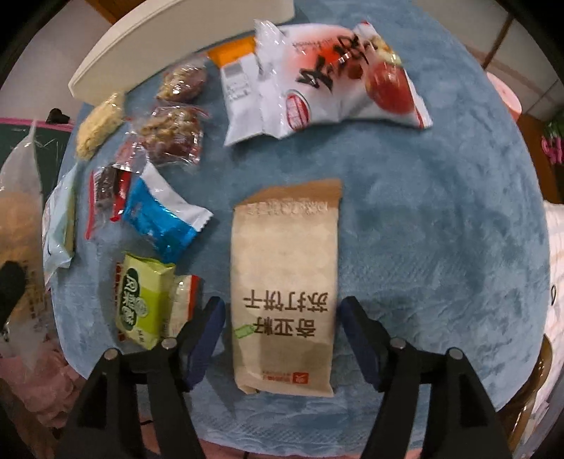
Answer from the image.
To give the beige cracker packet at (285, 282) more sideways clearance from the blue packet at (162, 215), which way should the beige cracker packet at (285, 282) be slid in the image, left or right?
right
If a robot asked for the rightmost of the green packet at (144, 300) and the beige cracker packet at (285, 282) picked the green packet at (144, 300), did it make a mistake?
yes
